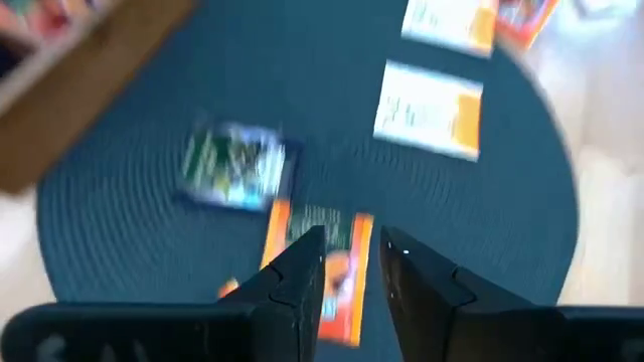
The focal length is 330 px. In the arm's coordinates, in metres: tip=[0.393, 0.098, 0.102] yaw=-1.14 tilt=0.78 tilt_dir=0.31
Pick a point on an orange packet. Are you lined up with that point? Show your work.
Orange packet: at (345, 287)
Where the gripper would land if lowered vertically: (321, 283)
Offset right in the picture ≈ 0.015 m
Offset up in the picture ≈ -0.003 m
Picture right, in the arm's axes = (cos(yaw), sin(yaw)) = (cos(-1.14), sin(-1.14)) = (0.418, -0.909)
Picture up, in the arm's axes = (-sin(yaw), cos(yaw)) = (0.909, 0.418)
Move = offset right * picture right + offset up * picture up = 0.015 * (0.418, -0.909) + (-0.003) * (0.909, 0.418) = (0.004, -0.015) m
Target = tip + move = (0.393, 0.098) + (0.004, -0.015) = (0.397, 0.083) m
Distance to move = sqrt(0.004^2 + (-0.015)^2) = 0.016 m
Lined up (within 0.02 m)? 0.016 < 0.02, so yes
